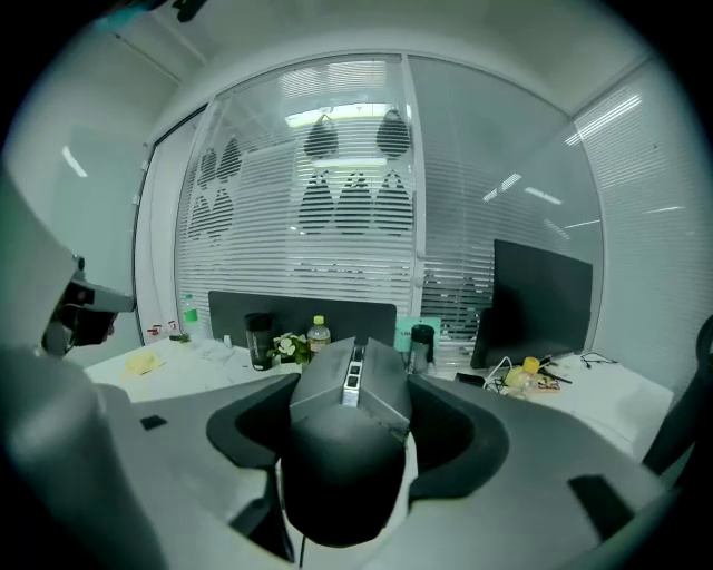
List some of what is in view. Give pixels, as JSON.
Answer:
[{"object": "mouse", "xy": [348, 452]}]

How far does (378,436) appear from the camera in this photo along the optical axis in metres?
0.066

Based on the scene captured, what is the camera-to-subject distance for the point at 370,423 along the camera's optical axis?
0.231ft

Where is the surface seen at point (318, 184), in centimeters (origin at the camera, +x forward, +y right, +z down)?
(58.9, -15.3, -41.3)

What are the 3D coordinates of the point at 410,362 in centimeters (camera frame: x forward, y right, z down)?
(46.1, 15.8, 21.6)

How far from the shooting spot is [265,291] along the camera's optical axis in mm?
636

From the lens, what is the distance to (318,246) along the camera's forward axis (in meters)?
0.606

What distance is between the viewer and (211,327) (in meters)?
0.619

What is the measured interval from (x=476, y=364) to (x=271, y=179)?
1096 millimetres

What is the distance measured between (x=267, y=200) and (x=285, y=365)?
642 millimetres

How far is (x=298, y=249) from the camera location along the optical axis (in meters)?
0.616

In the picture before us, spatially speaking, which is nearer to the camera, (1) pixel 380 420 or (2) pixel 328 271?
(1) pixel 380 420

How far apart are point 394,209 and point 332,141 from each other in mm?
403

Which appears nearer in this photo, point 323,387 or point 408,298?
point 323,387

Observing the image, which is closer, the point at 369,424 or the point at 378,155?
the point at 369,424

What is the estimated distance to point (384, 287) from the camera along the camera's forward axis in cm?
58.5

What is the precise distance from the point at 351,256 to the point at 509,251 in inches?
19.55

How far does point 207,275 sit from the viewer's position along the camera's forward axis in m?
0.667
